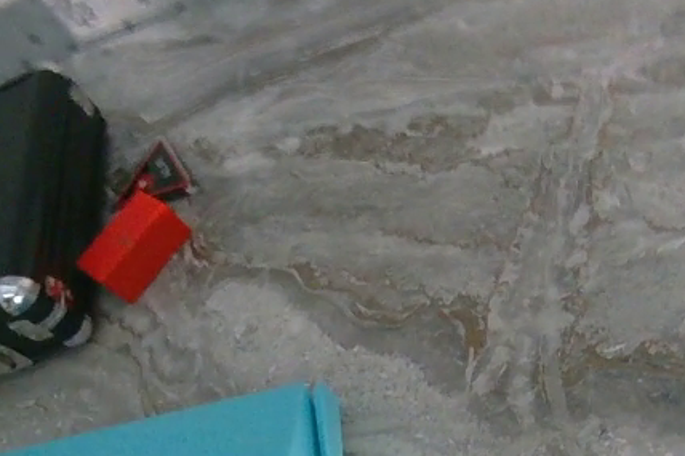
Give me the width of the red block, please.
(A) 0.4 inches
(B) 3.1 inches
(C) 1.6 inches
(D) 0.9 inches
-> C
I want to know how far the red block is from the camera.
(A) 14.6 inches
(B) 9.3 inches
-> A
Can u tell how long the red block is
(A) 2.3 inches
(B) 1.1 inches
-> A
